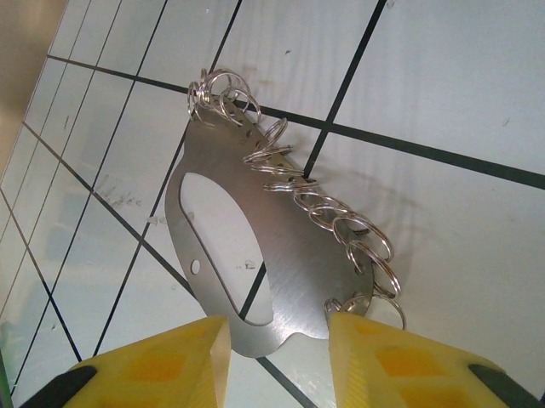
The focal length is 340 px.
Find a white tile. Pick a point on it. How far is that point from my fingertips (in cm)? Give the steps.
Where the fingertips would meet: at (279, 331), depth ≈ 9.3 cm
White tile: at (108, 89), depth ≈ 30.3 cm
Ahead = object depth - fingertip depth = 30.3 - 9.3 = 21.0 cm
Right of the fingertips ≈ -15.1 cm
Down from the fingertips ≈ -14.2 cm
Total distance = sqrt(ahead^2 + right^2 + down^2) = sqrt(21.0^2 + (-15.1)^2 + (-14.2)^2) = 29.5 cm
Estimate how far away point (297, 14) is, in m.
0.170
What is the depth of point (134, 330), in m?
0.200
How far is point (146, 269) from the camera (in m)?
0.205
